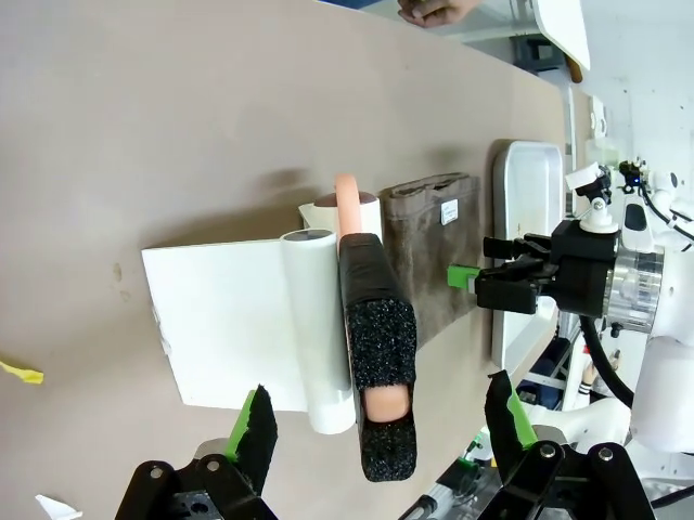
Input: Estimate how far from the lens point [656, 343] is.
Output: Close to 25.3 cm.
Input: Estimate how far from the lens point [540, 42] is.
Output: Close to 256.7 cm.
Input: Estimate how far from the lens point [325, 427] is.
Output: Close to 19.9 cm.
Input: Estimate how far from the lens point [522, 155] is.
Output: Close to 55.9 cm.
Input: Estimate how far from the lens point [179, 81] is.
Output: Close to 19.3 cm.
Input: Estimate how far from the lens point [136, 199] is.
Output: Close to 19.0 cm.
